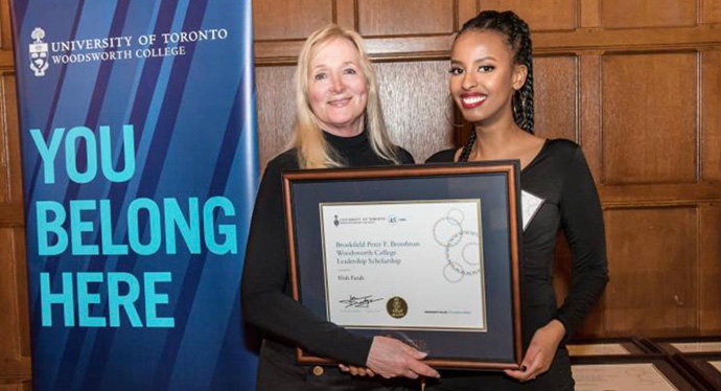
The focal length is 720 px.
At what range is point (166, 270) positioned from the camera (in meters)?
2.59

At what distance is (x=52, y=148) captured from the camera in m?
2.62

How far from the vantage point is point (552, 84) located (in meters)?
3.23

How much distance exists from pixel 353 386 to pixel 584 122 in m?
2.19

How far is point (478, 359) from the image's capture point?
4.18 ft

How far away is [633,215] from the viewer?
10.9ft

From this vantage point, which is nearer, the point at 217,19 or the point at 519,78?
the point at 519,78

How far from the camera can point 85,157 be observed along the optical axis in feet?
8.55

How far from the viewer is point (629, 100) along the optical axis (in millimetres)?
3256

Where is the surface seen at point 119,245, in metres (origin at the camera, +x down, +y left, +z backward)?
(0.18, 0.87, -2.60)

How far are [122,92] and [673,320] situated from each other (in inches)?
102

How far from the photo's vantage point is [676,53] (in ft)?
10.6

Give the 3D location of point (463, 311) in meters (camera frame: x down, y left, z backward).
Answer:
(0.21, -0.18, -1.29)

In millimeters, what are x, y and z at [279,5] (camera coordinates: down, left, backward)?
(-851, 364, -3215)

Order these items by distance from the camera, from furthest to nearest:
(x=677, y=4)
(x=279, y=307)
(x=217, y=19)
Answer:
(x=677, y=4) → (x=217, y=19) → (x=279, y=307)

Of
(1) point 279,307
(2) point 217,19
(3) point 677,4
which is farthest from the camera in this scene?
(3) point 677,4

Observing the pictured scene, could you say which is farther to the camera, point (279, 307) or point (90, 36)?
point (90, 36)

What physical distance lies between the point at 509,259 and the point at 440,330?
7.3 inches

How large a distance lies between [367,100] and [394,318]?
1.64 feet

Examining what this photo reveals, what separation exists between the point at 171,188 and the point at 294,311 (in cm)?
136

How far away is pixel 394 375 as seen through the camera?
51.6 inches

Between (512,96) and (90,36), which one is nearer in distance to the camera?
(512,96)

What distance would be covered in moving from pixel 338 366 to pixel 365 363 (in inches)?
4.2
